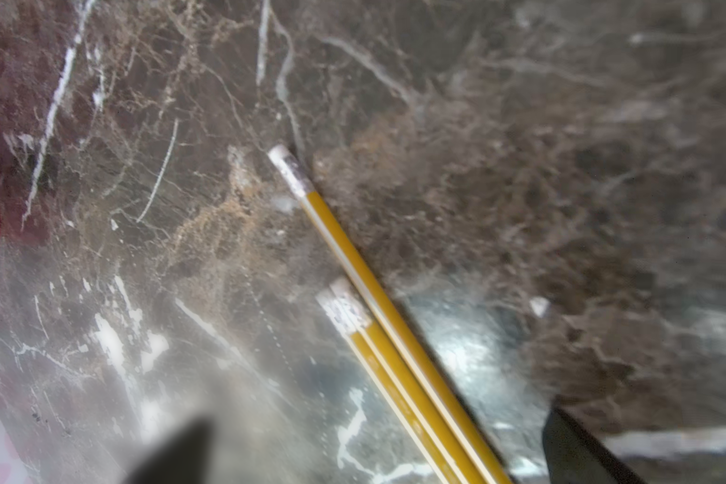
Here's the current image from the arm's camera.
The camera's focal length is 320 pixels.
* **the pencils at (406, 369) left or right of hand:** right
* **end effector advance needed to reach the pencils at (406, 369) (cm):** 2.4
